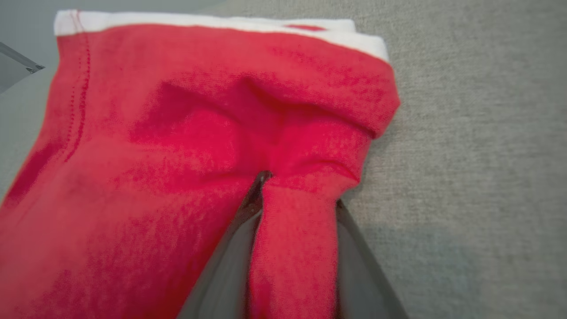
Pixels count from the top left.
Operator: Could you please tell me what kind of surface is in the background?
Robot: A grey, woven-looking fabric surface
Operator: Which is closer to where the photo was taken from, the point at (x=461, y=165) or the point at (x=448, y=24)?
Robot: The point at (x=461, y=165).
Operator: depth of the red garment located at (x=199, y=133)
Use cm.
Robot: 9.3 centimetres.
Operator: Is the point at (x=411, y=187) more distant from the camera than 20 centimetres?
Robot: No.
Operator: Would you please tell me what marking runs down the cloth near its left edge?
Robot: A line of stitching
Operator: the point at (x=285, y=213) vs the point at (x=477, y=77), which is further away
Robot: The point at (x=477, y=77).
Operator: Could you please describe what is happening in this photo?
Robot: A dark gripper at the bottom of the view is pinching a piece of soft red fabric with white edging. The cloth is bunched and folded between the gripper's fingers. Behind it is a plain grey, fabric-like surface.
